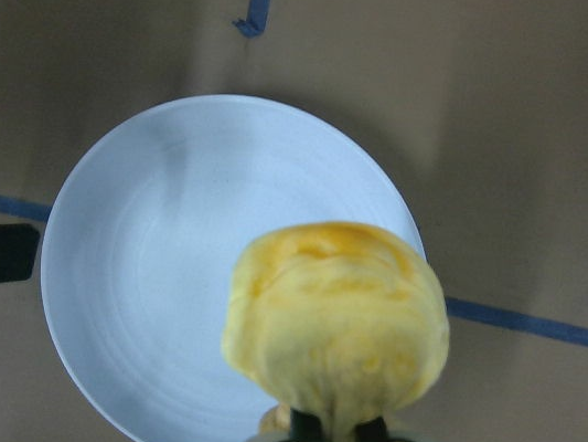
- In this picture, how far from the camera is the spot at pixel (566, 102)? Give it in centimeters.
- Looks like 25.2 cm.
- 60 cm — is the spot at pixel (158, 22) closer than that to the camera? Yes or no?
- yes
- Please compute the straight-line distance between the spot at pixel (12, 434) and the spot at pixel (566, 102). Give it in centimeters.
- Close to 37.2 cm.
